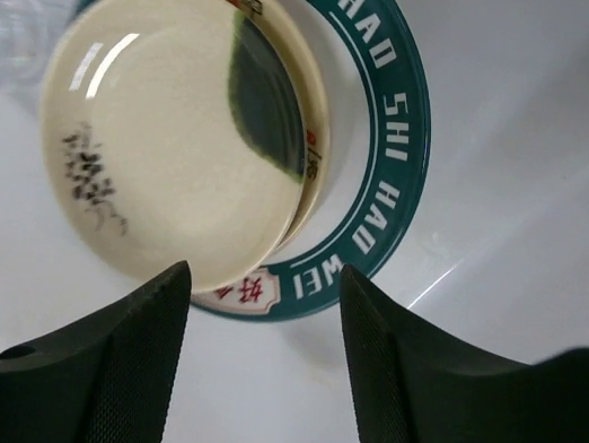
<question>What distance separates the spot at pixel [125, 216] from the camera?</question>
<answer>About 0.249 m.</answer>
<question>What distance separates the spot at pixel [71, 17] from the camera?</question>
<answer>About 0.257 m.</answer>
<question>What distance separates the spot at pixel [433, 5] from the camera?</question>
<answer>About 0.210 m.</answer>
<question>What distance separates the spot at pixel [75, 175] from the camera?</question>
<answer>About 0.244 m.</answer>
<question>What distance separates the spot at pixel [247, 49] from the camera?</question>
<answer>About 0.198 m.</answer>
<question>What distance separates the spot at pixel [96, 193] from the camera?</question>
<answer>About 0.247 m.</answer>
